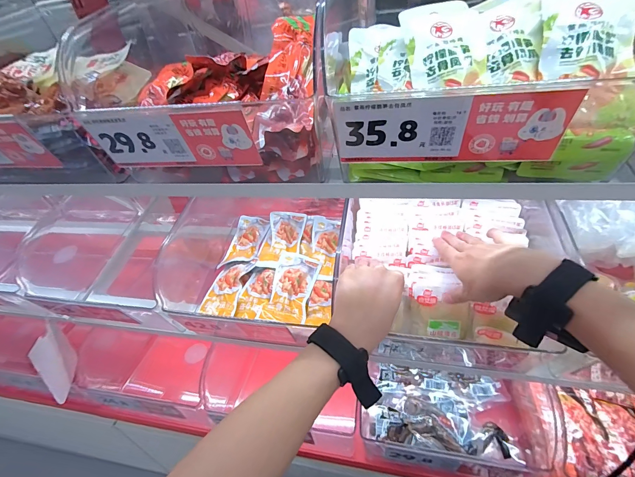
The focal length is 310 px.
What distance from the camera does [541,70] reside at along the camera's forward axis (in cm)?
25.2

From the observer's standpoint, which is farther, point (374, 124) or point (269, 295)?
point (269, 295)

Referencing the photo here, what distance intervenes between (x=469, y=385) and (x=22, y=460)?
1.76 meters

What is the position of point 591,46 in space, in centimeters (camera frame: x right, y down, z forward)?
(21.5, -15.0, 24.4)

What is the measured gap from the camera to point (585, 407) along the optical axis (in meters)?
0.45

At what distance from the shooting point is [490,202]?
1.492 feet

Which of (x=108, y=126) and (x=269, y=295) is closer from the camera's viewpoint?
(x=108, y=126)

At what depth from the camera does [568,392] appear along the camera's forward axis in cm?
47.3

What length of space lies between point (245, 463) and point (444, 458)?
327mm

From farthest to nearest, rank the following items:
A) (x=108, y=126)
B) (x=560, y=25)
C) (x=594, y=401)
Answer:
(x=594, y=401) → (x=108, y=126) → (x=560, y=25)

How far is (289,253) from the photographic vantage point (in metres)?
0.53

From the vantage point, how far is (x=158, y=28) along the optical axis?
708 mm

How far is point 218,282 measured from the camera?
526 millimetres

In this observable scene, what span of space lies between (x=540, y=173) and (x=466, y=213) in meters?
0.19

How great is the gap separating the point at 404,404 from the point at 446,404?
0.225 ft

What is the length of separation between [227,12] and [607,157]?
69.0 cm

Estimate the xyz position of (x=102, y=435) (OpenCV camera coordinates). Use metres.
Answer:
(-0.863, 0.788, 1.245)

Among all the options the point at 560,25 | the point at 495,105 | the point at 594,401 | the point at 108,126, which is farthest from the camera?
the point at 594,401

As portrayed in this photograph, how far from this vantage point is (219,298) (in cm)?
49.8

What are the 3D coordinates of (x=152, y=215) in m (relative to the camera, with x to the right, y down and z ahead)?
(-0.406, -0.057, 0.762)

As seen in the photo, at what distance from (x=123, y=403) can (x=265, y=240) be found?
37.8 cm

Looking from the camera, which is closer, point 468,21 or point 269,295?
point 468,21

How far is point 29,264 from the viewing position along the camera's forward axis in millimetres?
688
